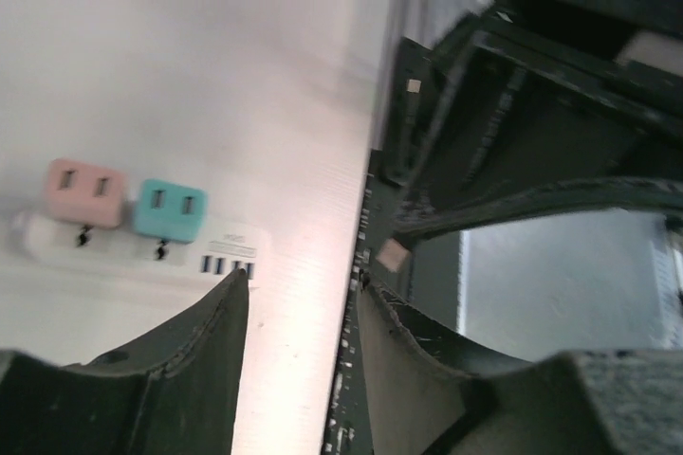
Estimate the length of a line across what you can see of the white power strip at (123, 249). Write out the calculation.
Actual size: about 15.9 cm
Endpoints: (24, 246), (270, 255)
Size in pixels = sqrt((270 - 24)^2 + (255 - 246)^2) = 246 px
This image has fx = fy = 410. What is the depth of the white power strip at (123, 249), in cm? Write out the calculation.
Distance from the camera = focal length * actual size / size in pixels = 410 * 15.9 / 246 = 26.5 cm
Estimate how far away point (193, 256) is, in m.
0.287
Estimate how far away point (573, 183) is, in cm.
12.1
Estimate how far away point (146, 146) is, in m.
0.328
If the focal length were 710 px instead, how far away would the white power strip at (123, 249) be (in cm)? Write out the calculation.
Distance from the camera = focal length * actual size / size in pixels = 710 * 15.9 / 246 = 45.9 cm
